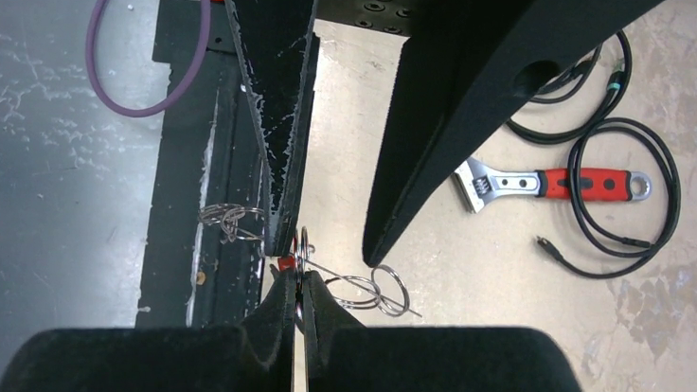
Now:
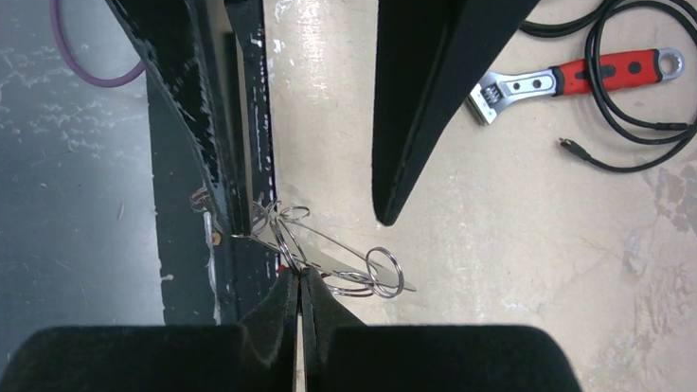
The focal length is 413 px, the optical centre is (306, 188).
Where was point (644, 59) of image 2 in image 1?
[618, 178]
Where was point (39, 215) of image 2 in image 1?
[28, 225]
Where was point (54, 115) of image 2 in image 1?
[67, 130]
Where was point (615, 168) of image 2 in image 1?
[583, 272]
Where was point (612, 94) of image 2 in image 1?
[587, 204]
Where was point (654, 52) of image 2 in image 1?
[627, 173]
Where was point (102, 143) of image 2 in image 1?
[108, 166]
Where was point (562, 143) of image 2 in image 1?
[538, 241]
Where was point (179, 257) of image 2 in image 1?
[160, 290]
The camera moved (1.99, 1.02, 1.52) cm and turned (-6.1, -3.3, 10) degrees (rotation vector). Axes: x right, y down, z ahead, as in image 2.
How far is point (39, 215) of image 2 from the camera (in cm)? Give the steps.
In image 1: (28, 225)
Lens distortion: small
With the camera's turn undone = (28, 225) rotated by (6.1, 3.3, -10) degrees = (70, 224)
Disparity in x = 70 − 39 = 31 px
Pixels from centre = 70 − 306 = -236 px
Depth = (focal length × move right − pixels from centre × move ahead) / disparity = (413 × 1.99 − (-236) × 1.52) / 31 = (821.87 − (-358.72)) / 31 = 1180.59 / 31 = 38.1 cm
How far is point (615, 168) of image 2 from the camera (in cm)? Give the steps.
In image 1: (583, 272)
Lens distortion: small
With the camera's turn undone = (583, 272) rotated by (6.1, 3.3, -10) degrees = (623, 177)
Disparity in y = 177 − 168 = 9 px, too small to triangulate
Depth ≈ 40.6 cm
